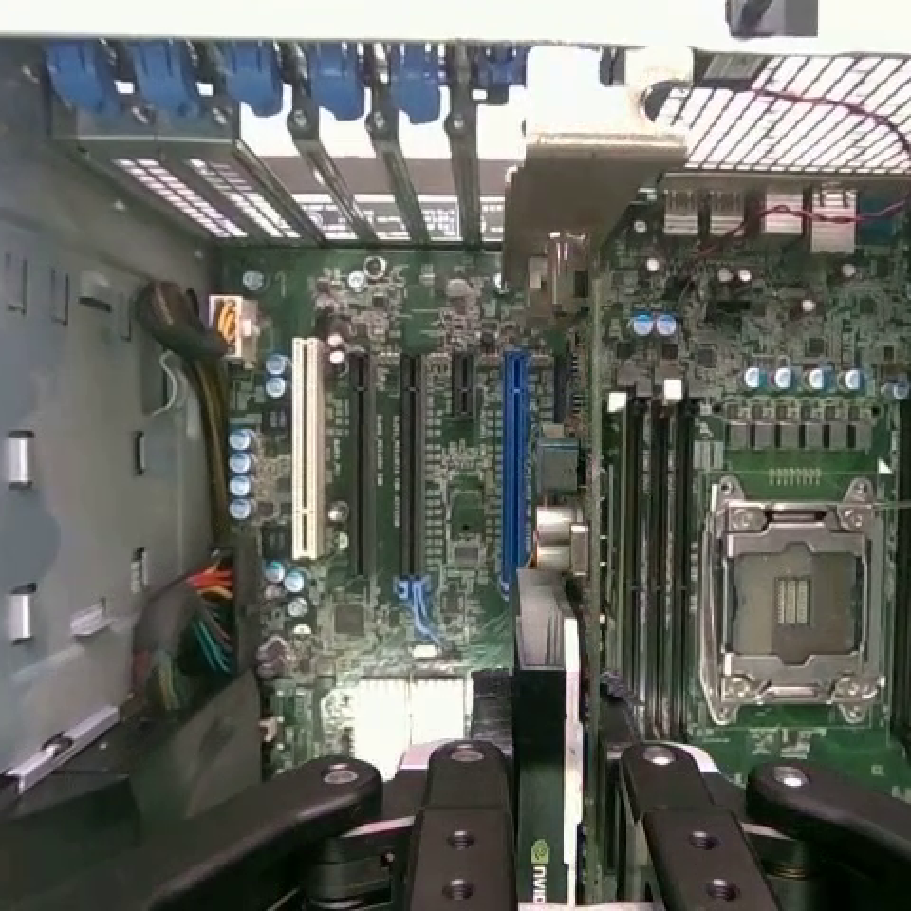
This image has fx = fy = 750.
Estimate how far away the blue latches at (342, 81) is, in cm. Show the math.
Real size ≈ 1.2 cm
Opposite edges: (313, 84), (364, 79)
Apparent size = √((364 - 313)² + (84 - 79)²) = 51 px
Depth = focal length · real size / apparent size = 750 · 1.2 / 51 = 17.6 cm
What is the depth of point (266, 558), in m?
0.299
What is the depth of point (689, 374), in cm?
30.3
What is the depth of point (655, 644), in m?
0.304
